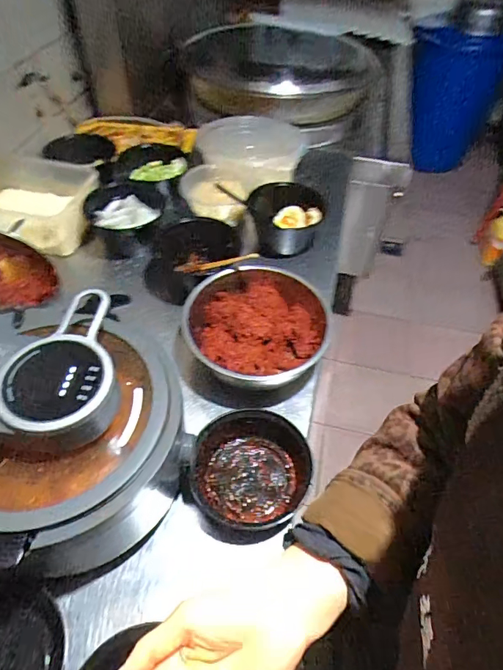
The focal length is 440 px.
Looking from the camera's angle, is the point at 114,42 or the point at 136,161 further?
the point at 114,42

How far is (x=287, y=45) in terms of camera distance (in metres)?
1.291

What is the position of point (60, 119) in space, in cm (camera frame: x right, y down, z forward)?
(-52.7, -59.5, 122.3)

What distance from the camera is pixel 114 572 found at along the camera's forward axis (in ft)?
1.847

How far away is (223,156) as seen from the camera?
1.079m

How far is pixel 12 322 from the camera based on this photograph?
580mm

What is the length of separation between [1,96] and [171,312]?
63.1 cm

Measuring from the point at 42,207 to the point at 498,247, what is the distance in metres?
2.097

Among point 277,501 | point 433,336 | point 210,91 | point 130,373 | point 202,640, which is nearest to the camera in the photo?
point 202,640

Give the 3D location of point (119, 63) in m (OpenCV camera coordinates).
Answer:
(-0.461, -0.952, 1.555)

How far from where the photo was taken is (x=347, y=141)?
5.148 ft

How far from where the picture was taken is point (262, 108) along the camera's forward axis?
1.288m

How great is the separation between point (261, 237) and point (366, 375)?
104.1 cm

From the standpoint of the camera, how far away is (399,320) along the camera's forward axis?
222.7cm

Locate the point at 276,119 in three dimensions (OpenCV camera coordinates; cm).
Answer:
(7.3, -62.5, 128.9)

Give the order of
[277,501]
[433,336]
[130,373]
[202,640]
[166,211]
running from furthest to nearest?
[433,336]
[166,211]
[277,501]
[130,373]
[202,640]

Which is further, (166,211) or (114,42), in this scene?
(114,42)

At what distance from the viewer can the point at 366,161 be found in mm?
1345

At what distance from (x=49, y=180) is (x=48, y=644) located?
941 mm

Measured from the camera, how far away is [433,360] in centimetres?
225.2

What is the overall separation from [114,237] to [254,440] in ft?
1.677

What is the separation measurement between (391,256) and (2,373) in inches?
93.99

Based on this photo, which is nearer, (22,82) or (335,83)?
(22,82)
